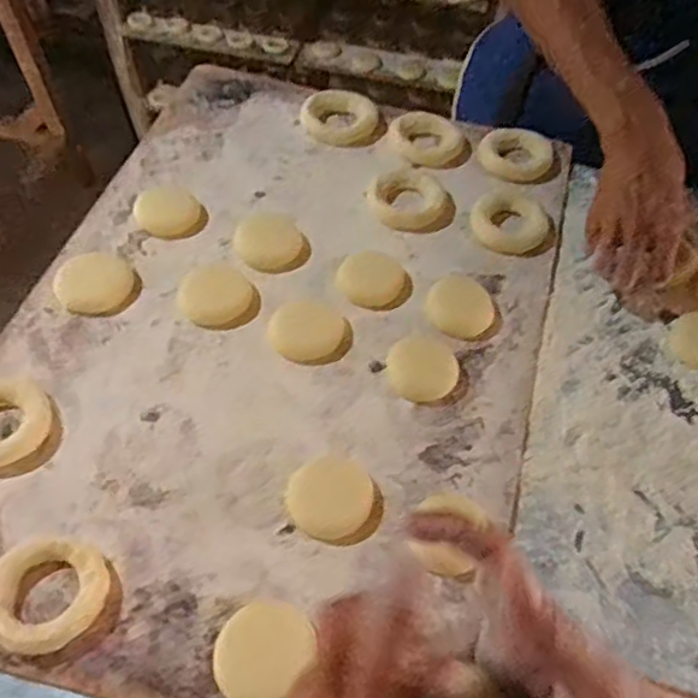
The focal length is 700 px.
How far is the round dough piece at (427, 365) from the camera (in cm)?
56.7
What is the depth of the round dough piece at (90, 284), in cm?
57.6
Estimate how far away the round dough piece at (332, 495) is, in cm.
49.6
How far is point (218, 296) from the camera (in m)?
0.585
